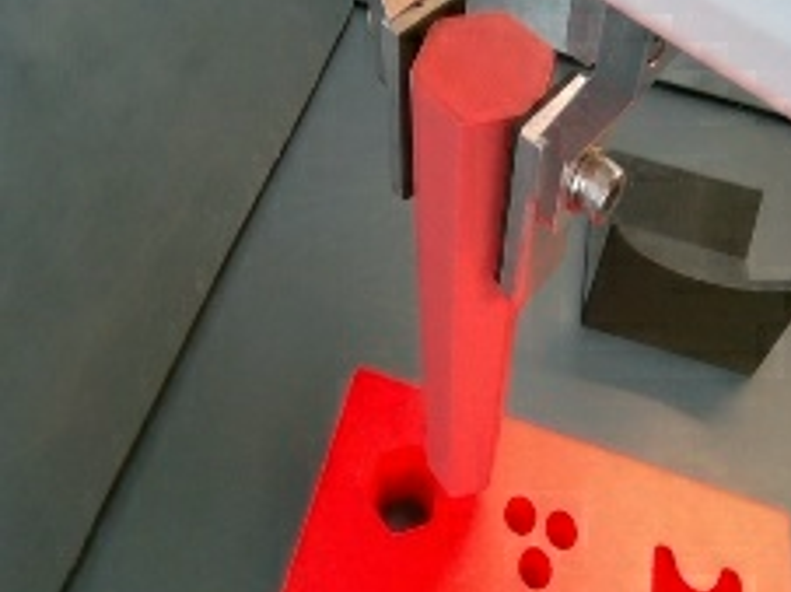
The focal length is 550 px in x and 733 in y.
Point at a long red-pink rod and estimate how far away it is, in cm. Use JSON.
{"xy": [474, 78], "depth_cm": 11.6}
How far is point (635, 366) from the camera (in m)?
0.368
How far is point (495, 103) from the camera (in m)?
0.113
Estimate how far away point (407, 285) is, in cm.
38.9
